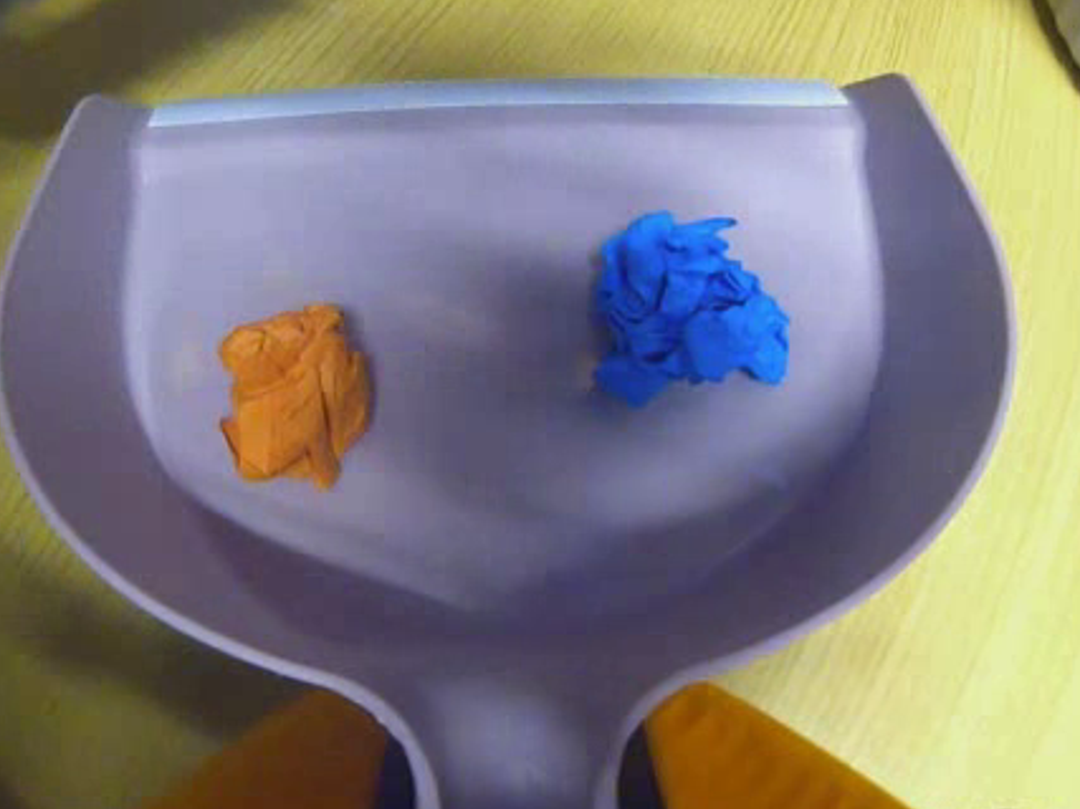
**Question:** If I'm facing the camera, should I look to my left or right of the pale lilac dustpan to find the orange paper scrap located at (297, 370)?
**Answer:** right

**Question:** Scanning the photo from right to left, which object comes up first: the pale lilac dustpan or the orange paper scrap located at (297, 370)?
**Answer:** the pale lilac dustpan

